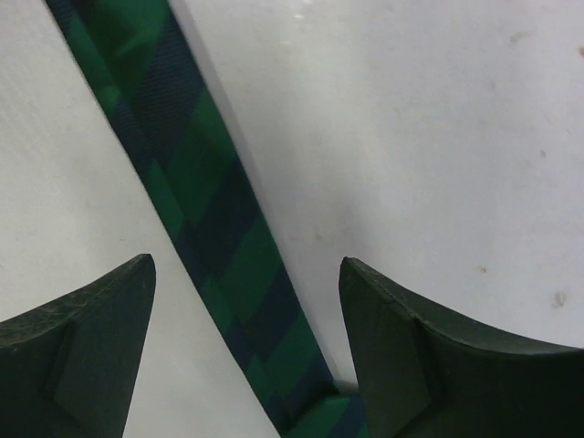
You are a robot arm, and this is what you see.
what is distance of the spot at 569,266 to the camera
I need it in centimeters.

22.0 centimeters, roughly.

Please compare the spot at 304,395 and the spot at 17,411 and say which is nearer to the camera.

The spot at 17,411, by the look of it.

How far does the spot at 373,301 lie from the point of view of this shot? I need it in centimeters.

Looks like 11.2 centimeters.

